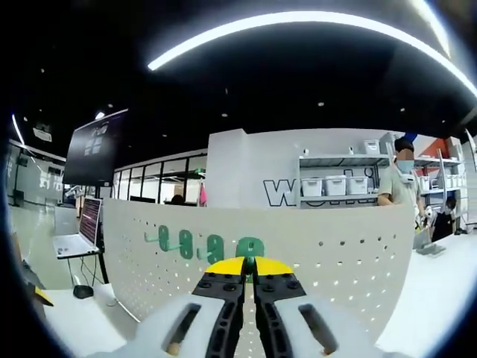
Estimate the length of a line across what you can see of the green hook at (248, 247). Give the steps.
Physical size ≈ 2.5 cm
Opposite edges: (236, 247), (264, 247)
Size in pixels = 264 − 236 = 28 px
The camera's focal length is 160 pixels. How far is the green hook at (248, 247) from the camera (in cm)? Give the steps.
Distance from the camera = focal length × physical size ÷ size in pixels = 160 × 2.5 ÷ 28 = 14.3 cm
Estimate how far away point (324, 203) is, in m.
2.34
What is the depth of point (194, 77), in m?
1.83
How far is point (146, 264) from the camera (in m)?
0.23
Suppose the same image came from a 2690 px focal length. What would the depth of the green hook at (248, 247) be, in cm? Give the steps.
Distance from the camera = focal length × physical size ÷ size in pixels = 2690 × 2.5 ÷ 28 = 240.2 cm
